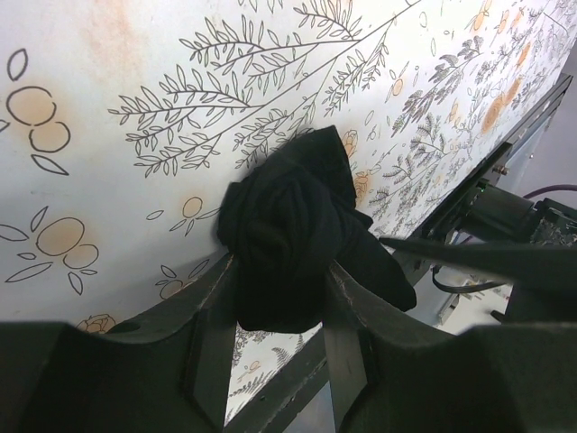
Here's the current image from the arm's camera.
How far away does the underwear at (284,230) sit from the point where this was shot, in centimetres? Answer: 14 centimetres
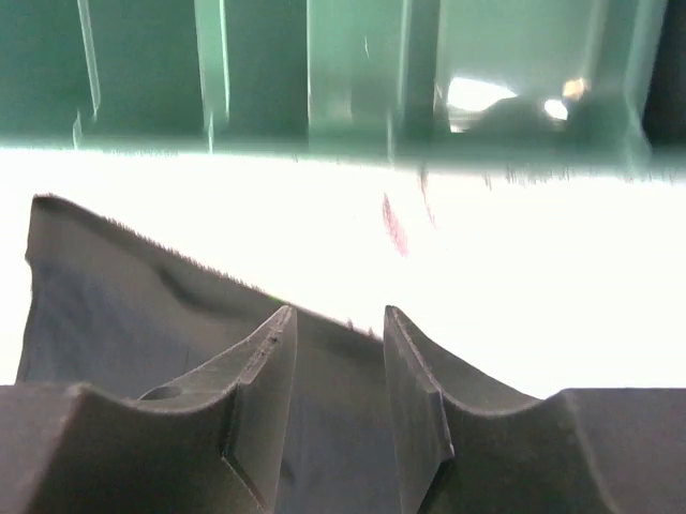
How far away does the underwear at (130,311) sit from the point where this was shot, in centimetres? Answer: 29 centimetres
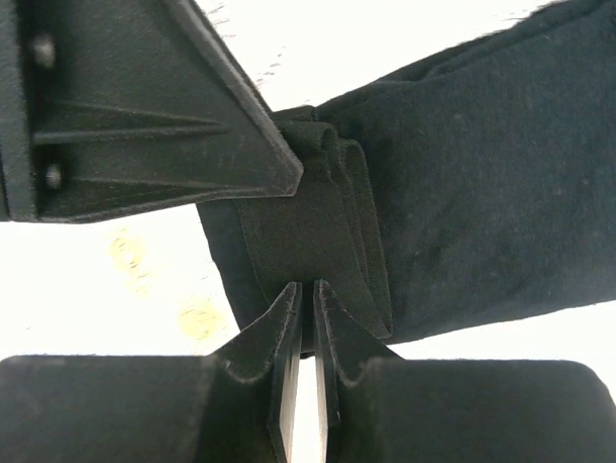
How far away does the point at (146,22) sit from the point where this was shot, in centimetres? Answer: 8 centimetres
